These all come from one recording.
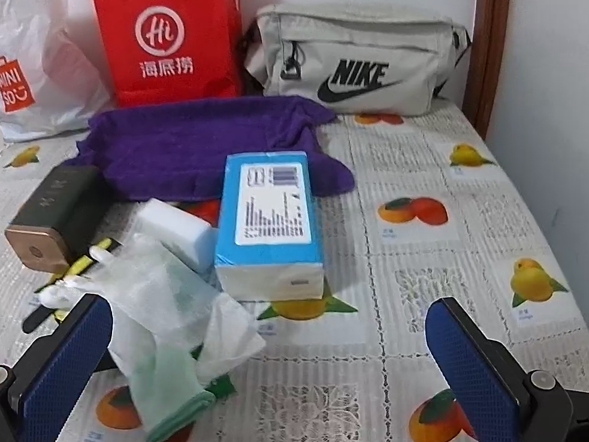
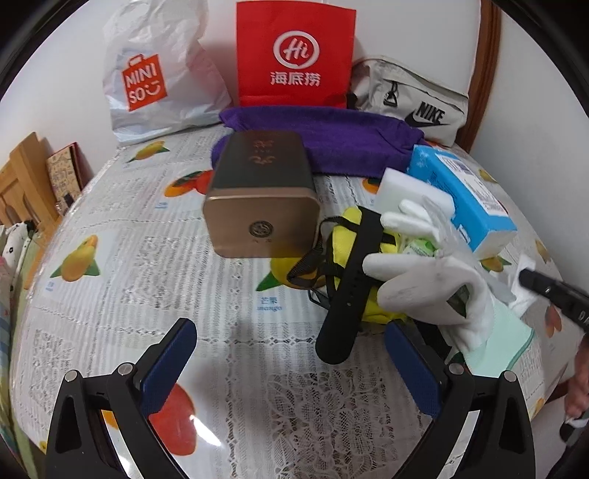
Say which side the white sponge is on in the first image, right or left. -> left
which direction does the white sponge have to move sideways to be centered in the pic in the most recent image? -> left
